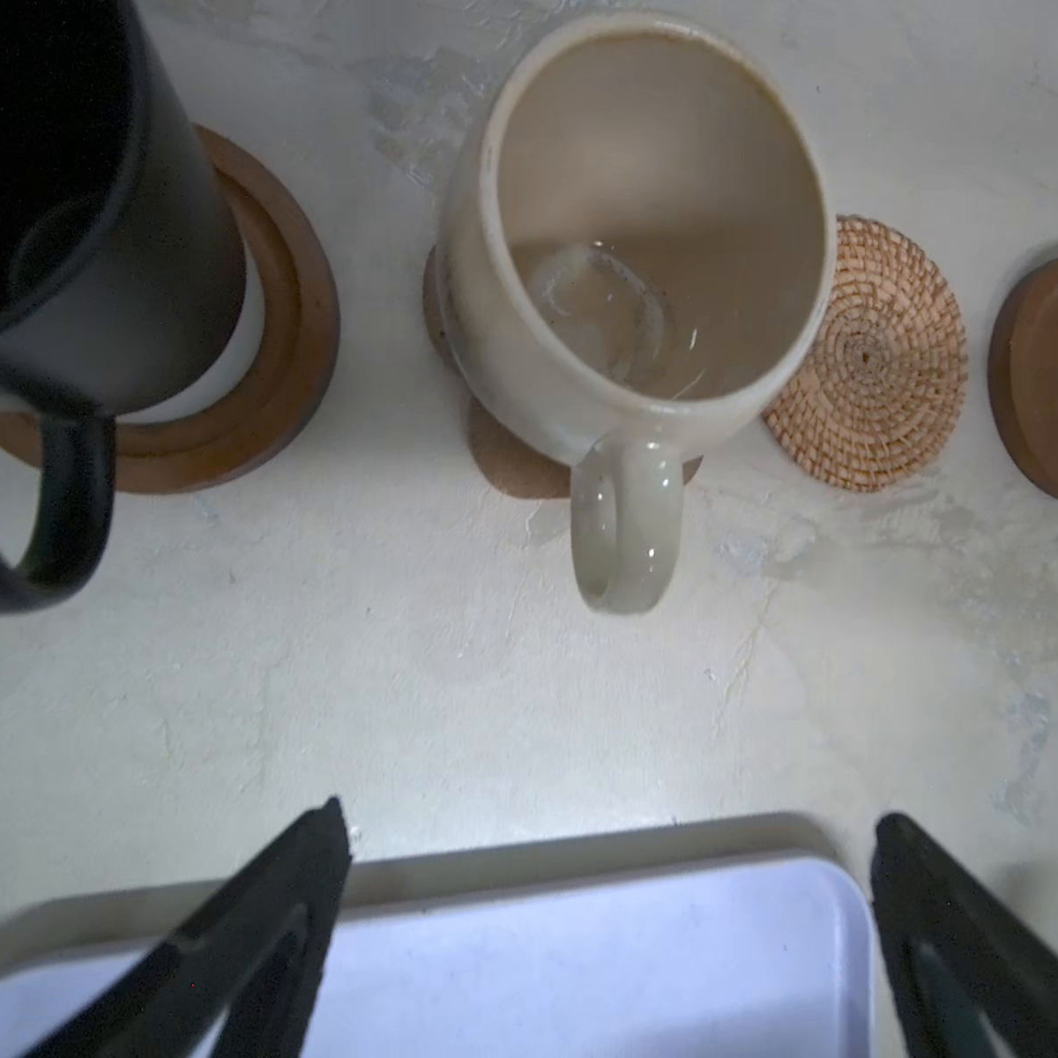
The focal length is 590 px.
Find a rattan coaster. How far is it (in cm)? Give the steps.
Pixel: (865, 413)
Edge pixels: (834, 485), (923, 253)
Span in the image = √((923 − 834)² + (485 − 253)²) = 248 px
True span ≈ 10.6 cm
Depth = focal length × true span / span in the image = 590 × 10.6 / 248 = 25.2 cm
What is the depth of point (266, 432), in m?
0.19
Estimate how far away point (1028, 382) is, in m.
0.27
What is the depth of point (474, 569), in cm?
21.3
